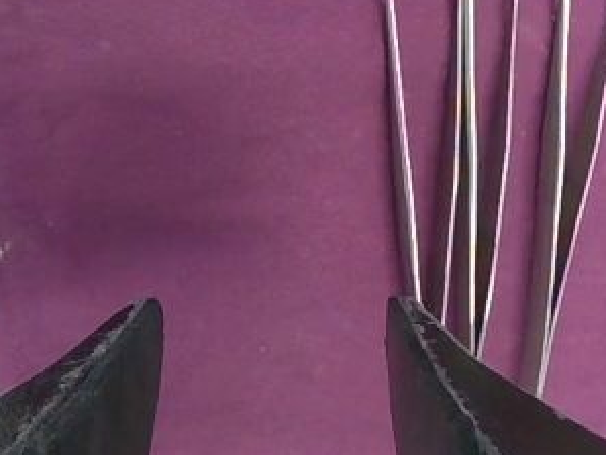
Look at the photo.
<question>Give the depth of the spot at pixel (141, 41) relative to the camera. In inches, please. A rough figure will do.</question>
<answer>7 inches.</answer>
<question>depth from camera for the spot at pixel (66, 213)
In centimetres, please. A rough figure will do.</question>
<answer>18 centimetres.</answer>
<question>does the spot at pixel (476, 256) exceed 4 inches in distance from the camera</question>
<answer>Yes.</answer>
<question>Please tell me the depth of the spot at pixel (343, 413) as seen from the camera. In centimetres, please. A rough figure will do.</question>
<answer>22 centimetres.</answer>
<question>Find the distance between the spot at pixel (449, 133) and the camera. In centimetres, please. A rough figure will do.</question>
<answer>19 centimetres.</answer>
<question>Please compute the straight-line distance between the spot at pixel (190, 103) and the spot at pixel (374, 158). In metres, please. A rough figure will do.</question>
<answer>0.05 metres.</answer>
